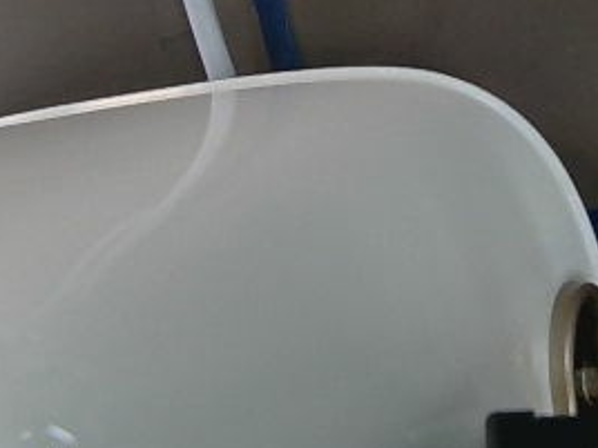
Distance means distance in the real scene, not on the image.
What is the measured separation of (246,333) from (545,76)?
12.0 cm

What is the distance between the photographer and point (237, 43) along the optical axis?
27.5 cm

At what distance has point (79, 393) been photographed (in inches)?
5.27

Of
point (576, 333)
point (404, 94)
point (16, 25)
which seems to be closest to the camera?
point (576, 333)

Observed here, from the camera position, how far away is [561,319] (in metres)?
0.200

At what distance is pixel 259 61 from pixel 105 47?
50mm

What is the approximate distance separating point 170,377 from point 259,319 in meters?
0.017

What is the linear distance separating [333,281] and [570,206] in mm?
83

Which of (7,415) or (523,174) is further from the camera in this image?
(523,174)

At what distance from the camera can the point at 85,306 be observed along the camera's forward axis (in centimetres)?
14.4

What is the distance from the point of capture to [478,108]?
0.226m

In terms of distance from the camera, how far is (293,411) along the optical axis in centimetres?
14.6

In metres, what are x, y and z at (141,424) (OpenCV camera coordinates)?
(-0.019, 0.024, 0.135)

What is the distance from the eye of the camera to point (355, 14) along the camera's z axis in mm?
257

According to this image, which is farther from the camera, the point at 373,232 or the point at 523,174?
the point at 523,174

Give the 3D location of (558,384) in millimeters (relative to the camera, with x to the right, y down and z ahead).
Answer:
(49, 30, 194)

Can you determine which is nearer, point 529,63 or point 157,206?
point 157,206

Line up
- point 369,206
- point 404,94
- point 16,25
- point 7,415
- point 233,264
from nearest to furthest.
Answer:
point 7,415 → point 233,264 → point 369,206 → point 404,94 → point 16,25

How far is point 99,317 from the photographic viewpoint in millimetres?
143

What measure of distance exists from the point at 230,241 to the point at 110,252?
0.018 m

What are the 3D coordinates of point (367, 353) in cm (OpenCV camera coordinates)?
(1.0, 1.9, 15.9)

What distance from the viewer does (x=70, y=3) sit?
0.300 m
